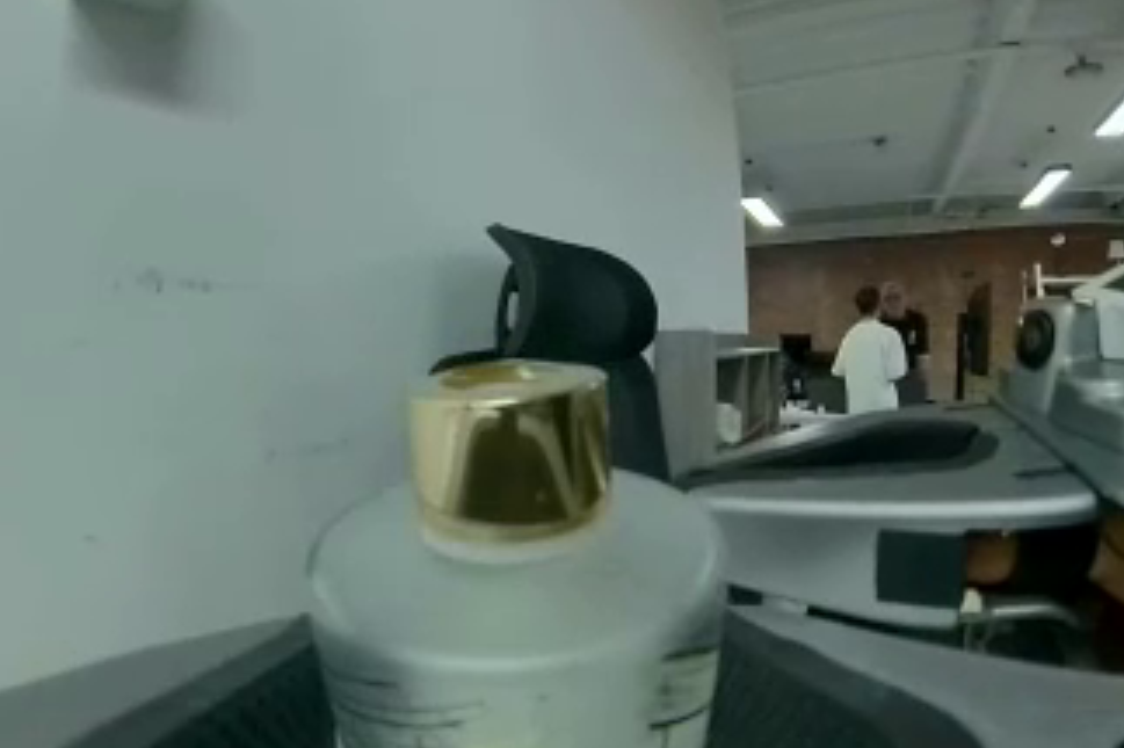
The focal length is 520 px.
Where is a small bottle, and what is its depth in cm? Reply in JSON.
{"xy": [516, 704], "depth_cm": 5.8}
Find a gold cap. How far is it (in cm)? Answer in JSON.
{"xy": [509, 454], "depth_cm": 6.4}
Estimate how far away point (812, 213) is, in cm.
437.1
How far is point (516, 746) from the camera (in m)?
0.060
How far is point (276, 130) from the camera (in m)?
0.385
